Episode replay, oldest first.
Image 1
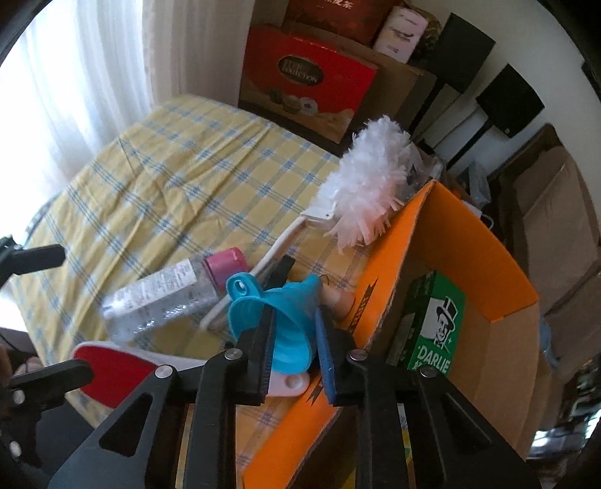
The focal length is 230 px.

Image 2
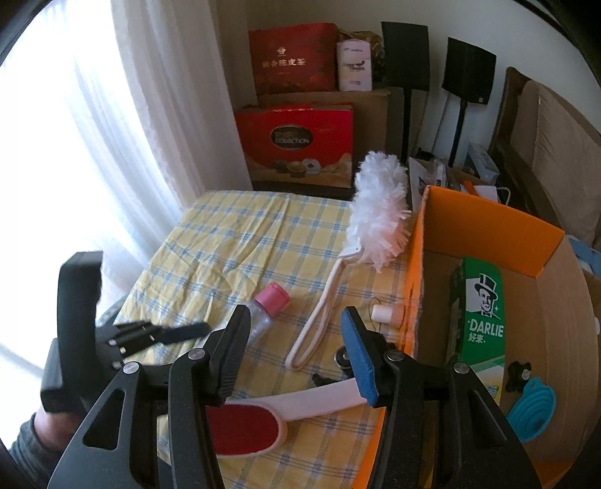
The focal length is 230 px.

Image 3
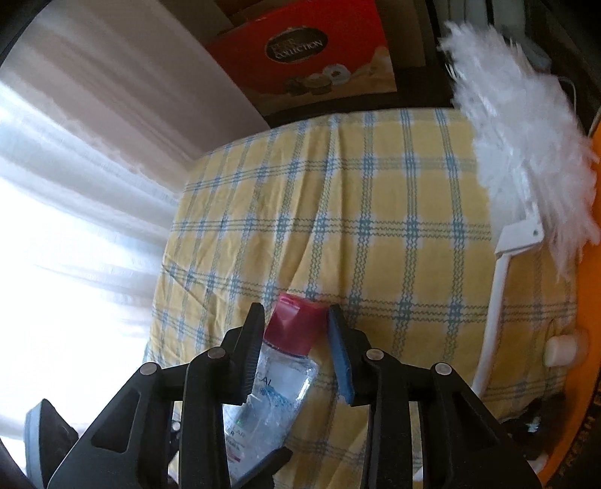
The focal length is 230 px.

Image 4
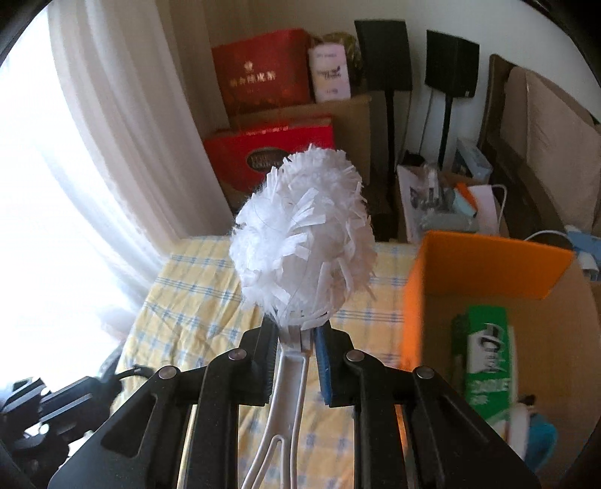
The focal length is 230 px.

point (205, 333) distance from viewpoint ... 0.252 metres.
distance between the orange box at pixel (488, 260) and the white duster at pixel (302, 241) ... 0.210 metres.
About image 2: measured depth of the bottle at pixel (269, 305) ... 0.220 metres.
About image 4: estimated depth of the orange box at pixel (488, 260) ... 0.171 metres.
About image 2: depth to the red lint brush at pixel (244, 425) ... 0.147 metres.
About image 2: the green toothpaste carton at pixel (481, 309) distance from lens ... 0.161 metres.
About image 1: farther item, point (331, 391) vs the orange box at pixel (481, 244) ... The orange box at pixel (481, 244).
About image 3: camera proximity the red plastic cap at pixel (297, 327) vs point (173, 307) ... The red plastic cap at pixel (297, 327).
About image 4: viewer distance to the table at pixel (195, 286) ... 0.301 metres.
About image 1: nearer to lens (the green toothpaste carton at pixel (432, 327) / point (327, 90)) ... The green toothpaste carton at pixel (432, 327).
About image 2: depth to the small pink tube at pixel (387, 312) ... 0.206 metres.
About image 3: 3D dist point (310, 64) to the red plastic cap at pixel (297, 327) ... 0.448 metres.
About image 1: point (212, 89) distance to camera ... 0.393 metres.
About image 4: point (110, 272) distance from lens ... 0.374 metres.
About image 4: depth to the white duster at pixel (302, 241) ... 0.085 metres.
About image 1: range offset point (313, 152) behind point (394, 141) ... 0.051 metres.
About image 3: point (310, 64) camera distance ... 0.333 metres.
